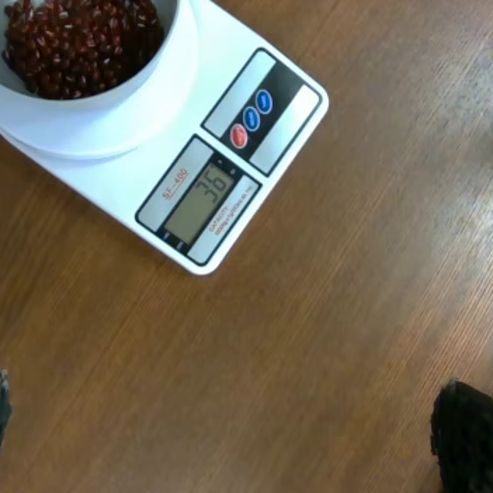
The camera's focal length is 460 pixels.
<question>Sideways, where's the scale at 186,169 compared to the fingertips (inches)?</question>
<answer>Left by 1.0 inches</answer>
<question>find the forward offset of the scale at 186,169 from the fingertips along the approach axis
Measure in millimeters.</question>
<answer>214 millimeters</answer>
